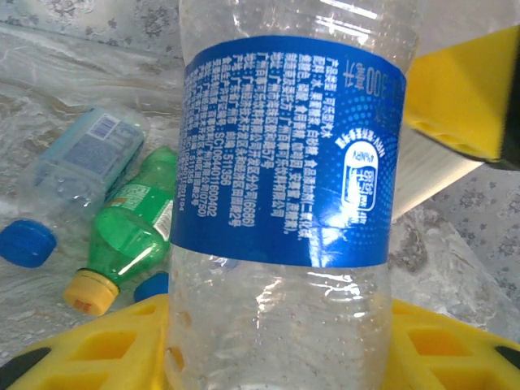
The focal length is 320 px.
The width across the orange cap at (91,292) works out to 3.0 centimeters.
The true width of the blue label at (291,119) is 4.7 centimeters.
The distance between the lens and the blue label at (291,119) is 5.7 centimeters.
